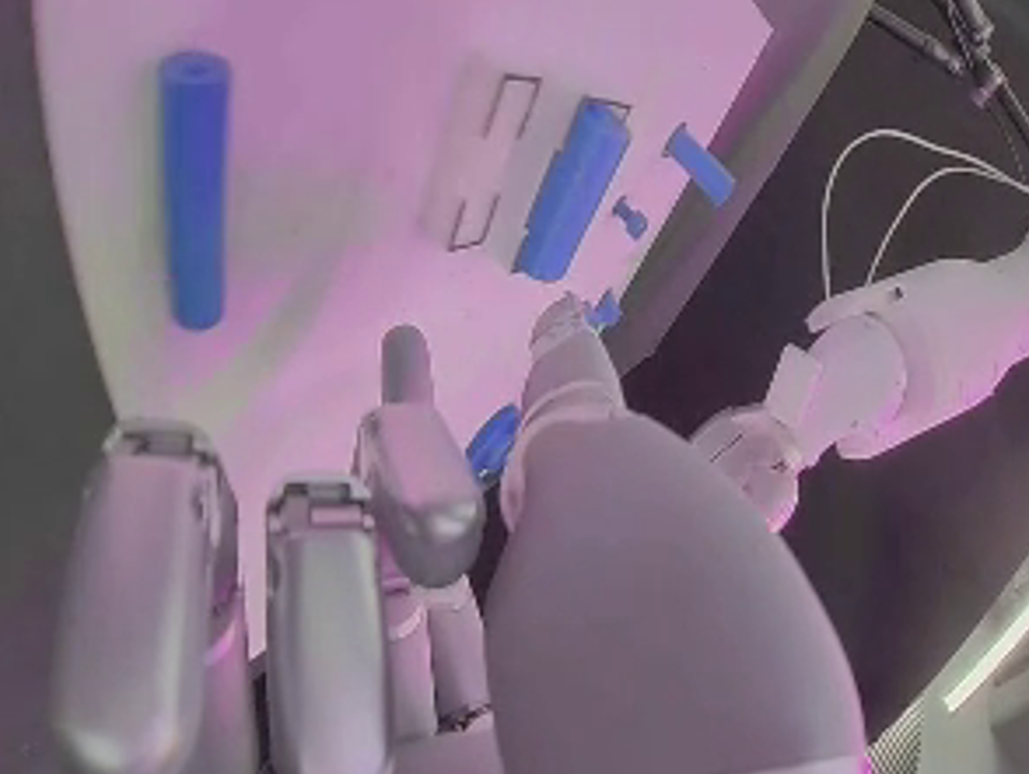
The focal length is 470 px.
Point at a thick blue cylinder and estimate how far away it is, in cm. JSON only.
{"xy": [194, 82], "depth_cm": 6.5}
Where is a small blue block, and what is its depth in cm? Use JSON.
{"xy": [684, 148], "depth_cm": 24.3}
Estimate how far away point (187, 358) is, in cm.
11.7
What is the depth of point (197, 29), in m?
0.07
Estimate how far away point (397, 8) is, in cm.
9.7
